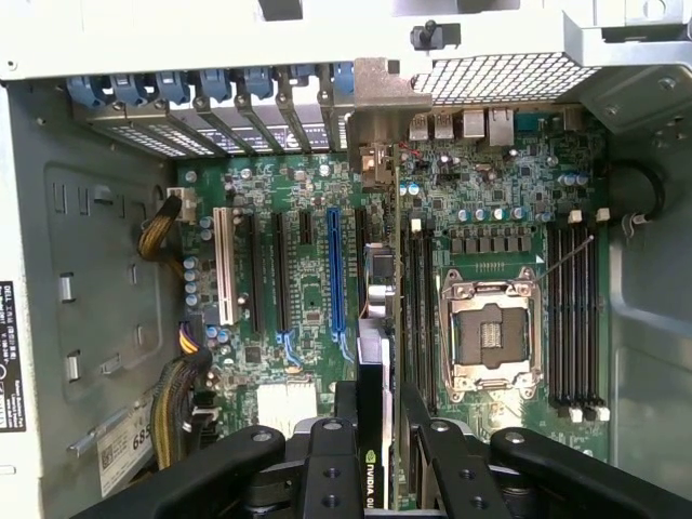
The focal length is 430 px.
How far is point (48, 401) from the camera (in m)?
0.19
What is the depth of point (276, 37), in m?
0.16
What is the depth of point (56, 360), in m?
0.19
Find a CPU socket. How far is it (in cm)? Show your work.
Location: (493, 324)
Endpoints: (490, 281), (493, 388)
Apparent size = √((493 − 490)² + (388 − 281)²) = 107 px
Physical size ≈ 8.2 cm
Depth = focal length × physical size ÷ apparent size = 430 × 8.2 ÷ 107 = 33.0 cm
